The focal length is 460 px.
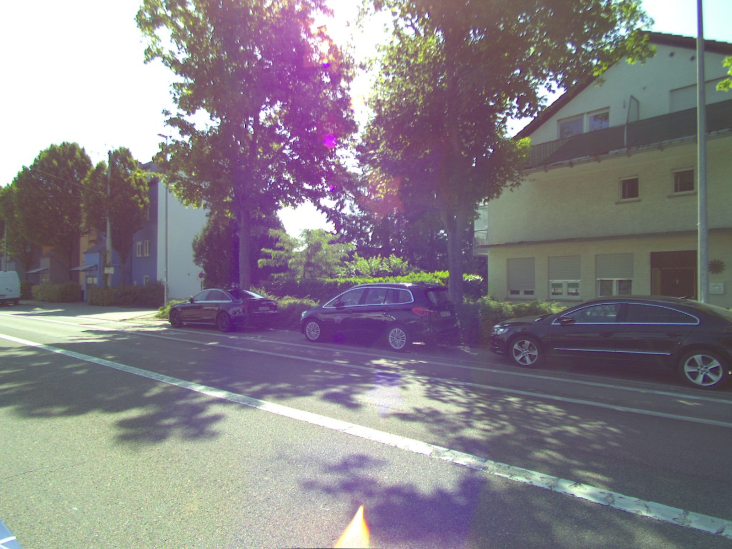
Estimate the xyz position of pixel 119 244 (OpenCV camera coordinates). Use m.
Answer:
(-18.05, -2.15, 32.10)

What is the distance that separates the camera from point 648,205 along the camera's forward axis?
1688cm

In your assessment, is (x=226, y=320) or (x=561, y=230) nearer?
(x=226, y=320)

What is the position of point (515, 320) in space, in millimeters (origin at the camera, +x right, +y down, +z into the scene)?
(3148, 931, 9933)

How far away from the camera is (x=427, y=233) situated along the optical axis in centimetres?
3600

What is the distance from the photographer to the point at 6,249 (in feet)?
143

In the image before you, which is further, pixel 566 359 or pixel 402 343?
pixel 402 343

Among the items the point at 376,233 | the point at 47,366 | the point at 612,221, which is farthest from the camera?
the point at 376,233

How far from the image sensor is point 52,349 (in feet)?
31.7

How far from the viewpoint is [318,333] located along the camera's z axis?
1244 centimetres

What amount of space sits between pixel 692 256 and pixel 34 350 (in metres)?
19.3

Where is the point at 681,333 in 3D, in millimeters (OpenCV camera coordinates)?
(5031, 922, 7734)

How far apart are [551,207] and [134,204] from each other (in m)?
26.0

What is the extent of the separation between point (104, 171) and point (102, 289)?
8976mm

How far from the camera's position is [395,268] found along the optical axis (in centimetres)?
2548

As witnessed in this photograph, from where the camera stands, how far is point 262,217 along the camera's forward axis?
871 inches

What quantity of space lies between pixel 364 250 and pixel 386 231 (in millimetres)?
2556

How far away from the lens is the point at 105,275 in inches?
1201

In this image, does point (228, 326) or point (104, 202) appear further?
point (104, 202)

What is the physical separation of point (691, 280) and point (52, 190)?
41.4 metres

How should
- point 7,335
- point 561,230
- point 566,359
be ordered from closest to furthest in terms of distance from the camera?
point 566,359 → point 7,335 → point 561,230

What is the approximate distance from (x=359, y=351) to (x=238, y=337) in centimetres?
434

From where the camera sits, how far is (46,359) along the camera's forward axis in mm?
8257
